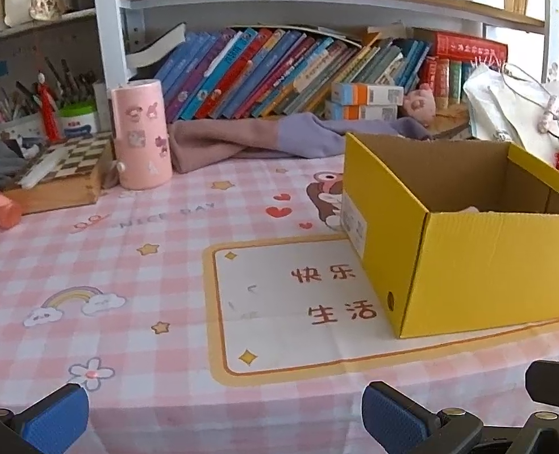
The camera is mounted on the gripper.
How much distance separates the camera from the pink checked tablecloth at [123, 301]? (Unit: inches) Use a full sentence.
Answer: The pink checked tablecloth at [123, 301] has a depth from the camera of 15 inches.
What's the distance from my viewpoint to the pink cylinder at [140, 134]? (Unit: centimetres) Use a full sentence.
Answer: The camera sees the pink cylinder at [140, 134] at a depth of 59 centimetres.
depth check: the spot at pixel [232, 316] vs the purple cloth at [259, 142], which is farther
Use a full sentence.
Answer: Between the spot at pixel [232, 316] and the purple cloth at [259, 142], the greater distance from the camera belongs to the purple cloth at [259, 142].
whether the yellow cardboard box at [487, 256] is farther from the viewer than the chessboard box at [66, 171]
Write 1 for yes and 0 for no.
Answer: 0
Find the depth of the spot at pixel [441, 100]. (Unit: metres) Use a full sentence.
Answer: The camera is separated from the spot at pixel [441, 100] by 0.91 metres.
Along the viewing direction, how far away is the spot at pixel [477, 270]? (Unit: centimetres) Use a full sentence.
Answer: The estimated depth of the spot at pixel [477, 270] from the camera is 31 centimetres.
